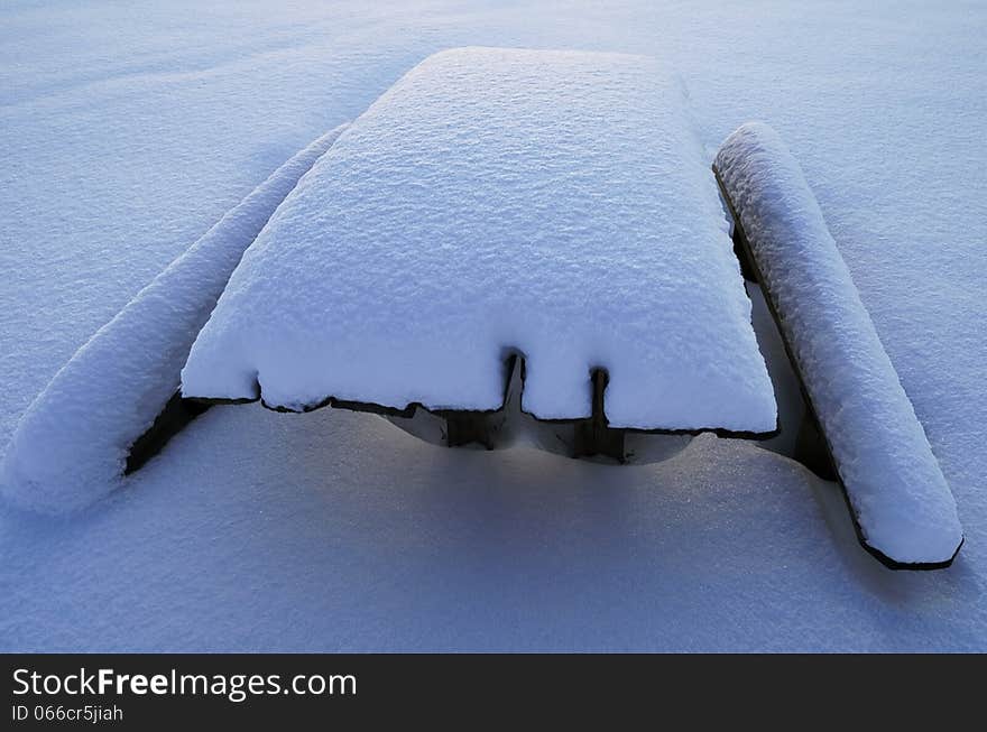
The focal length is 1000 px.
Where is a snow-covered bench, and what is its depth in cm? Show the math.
Pixel: (839, 359)
Opposite edges: (738, 130), (930, 567)
Size in the image = √((930 − 738)² + (567 − 130)²) = 477 px
Real size ≈ 110.0 cm
Distance from the camera = focal length × real size / size in the image = 1000 × 110.0 / 477 = 230.6 cm
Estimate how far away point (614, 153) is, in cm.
239.9
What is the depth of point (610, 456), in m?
2.40
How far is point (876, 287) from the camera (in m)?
3.05
